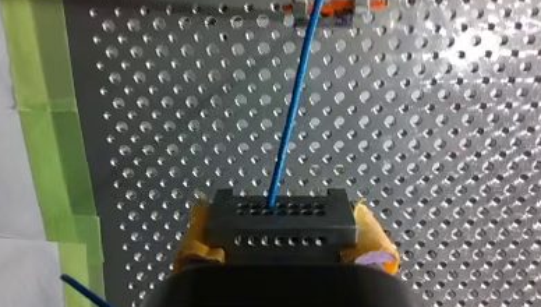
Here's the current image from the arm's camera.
Q: Tell me the distance between the camera and the dark connector seen at [280, 225]. Measure in millimetres. Answer in a sentence.
A: That's 125 millimetres.
Q: How far from the camera would you say the spot at pixel [241, 69] is, in millimetres? Tell me briefly.
A: Maybe 333 millimetres.
Q: Give the 3D distance separating the spot at pixel [166, 187] and the dark connector seen at [280, 225]. Measure in millimetres. Tell me briefly.
A: Somewhere around 254 millimetres.
